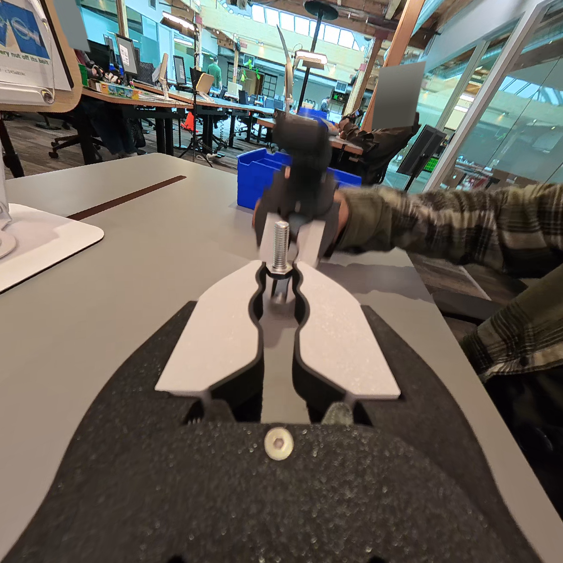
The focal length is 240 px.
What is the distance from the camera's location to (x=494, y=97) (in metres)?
3.226

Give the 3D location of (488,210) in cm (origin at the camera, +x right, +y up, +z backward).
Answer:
(30.3, 10.4, -34.5)

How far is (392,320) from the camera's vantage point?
0.338 meters

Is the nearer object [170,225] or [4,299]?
[4,299]

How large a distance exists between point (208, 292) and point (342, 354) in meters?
0.059

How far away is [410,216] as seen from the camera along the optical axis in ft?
1.133

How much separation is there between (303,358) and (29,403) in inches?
8.45

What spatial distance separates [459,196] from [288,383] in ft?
1.225

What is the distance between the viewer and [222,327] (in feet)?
0.270

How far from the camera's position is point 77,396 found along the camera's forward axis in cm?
17.6

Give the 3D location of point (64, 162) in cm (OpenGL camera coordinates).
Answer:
(-214.5, 117.2, -233.3)

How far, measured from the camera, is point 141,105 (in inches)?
81.32

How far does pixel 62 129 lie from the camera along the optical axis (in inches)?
126.39

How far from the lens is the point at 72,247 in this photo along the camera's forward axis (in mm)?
298

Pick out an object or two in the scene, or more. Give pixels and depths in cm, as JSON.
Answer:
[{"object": "blue plastic bin", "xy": [256, 176], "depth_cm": 49.5}, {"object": "grey tabletop", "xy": [152, 259], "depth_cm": 32.3}, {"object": "printed white-and-blue sheet", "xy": [27, 45], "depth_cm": 23.6}, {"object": "plaid sleeve", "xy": [456, 225], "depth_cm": 35.1}, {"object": "bolt", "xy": [281, 243], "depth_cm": 11.9}]

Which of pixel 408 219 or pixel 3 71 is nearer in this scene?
pixel 3 71

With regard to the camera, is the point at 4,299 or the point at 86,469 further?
the point at 4,299

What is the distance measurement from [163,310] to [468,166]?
15.231ft
